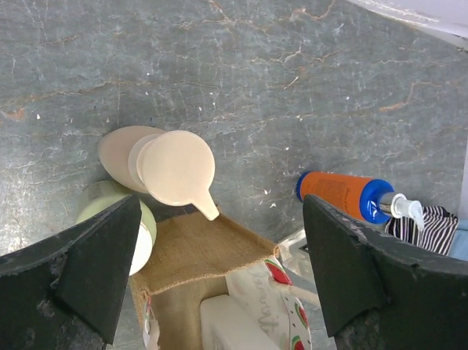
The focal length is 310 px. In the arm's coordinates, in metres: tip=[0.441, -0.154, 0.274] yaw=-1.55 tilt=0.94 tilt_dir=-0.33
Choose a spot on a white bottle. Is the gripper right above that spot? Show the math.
White bottle: pixel (228, 330)
Going straight down, the gripper lands at: (187, 190)
Gap right in the image: about 0.099 m
Gap up in the image: about -0.194 m
Image right, in the arm's axes = (cos(yaw), sin(yaw)) = (cos(-1.55), sin(-1.55)) = (0.021, -1.000)
Image up, in the arm's axes = (-sin(yaw), cos(yaw)) = (1.000, 0.021)
Move = gap right * image right + gap up * image up = 0.099 * (0.021, -1.000) + (-0.194) * (1.000, 0.021) = (-0.192, -0.103) m
Target = tip + move = (0.441, -0.154) + (-0.192, -0.103) = (0.249, -0.257) m
Length of the move = sqrt((-0.192)^2 + (-0.103)^2) = 0.218 m
Lined up (within 0.02 m)? 0.218 >= 0.02, so no
